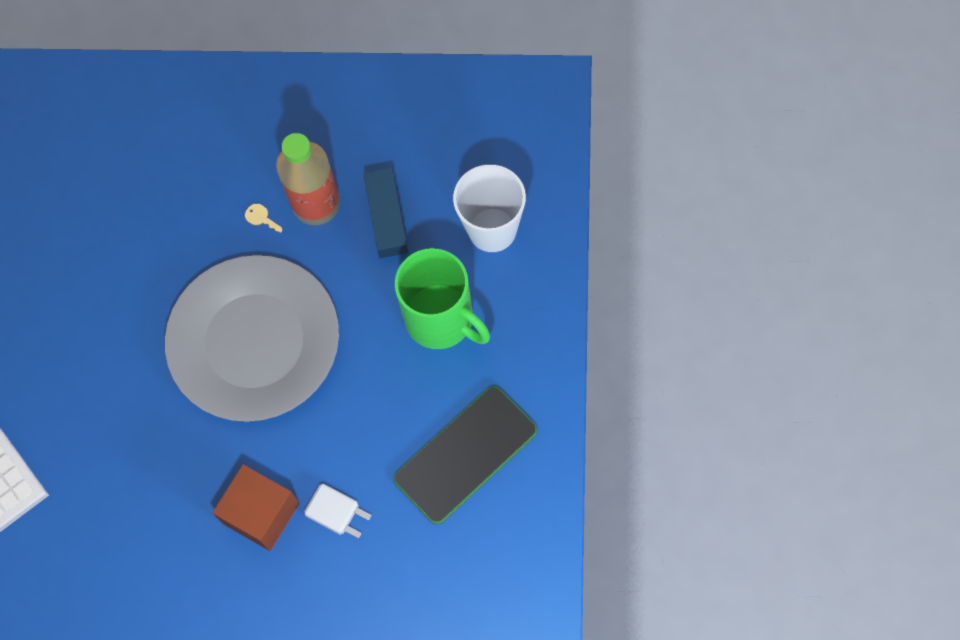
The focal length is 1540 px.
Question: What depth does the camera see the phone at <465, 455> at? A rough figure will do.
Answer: 6ft.

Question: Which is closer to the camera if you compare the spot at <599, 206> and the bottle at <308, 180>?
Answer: The bottle at <308, 180>.

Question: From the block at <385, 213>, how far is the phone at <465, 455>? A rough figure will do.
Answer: 1ft.

